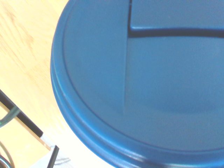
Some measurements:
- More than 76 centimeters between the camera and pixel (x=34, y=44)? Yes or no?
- no
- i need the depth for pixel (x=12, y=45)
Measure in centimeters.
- ~30.8 centimeters
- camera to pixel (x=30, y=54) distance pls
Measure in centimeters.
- ~31.3 centimeters
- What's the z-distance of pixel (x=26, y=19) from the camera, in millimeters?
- ~297 millimeters
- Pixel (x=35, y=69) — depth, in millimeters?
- ~322 millimeters
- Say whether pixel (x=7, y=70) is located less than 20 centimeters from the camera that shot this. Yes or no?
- no
